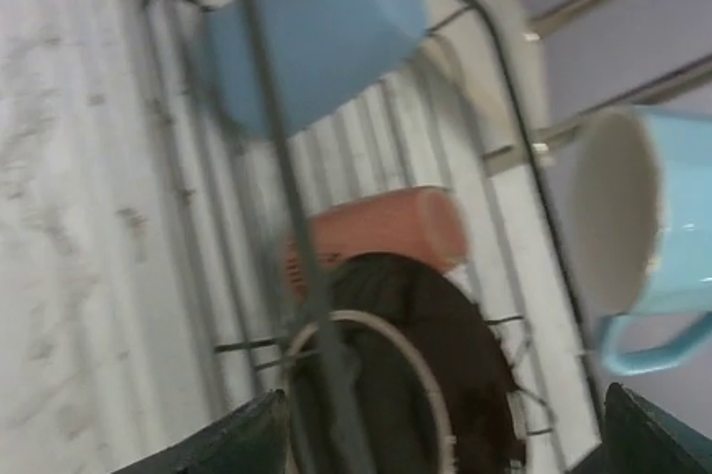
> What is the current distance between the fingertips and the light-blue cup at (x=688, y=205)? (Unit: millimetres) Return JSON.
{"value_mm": 125}
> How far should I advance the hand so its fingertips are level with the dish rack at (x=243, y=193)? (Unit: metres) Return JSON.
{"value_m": 0.216}
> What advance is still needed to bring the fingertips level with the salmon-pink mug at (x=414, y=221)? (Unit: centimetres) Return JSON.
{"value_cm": 16.2}
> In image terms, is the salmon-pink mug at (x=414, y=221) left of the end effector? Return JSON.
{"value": true}
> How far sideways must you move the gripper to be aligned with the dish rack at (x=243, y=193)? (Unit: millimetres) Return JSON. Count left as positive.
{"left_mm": 119}
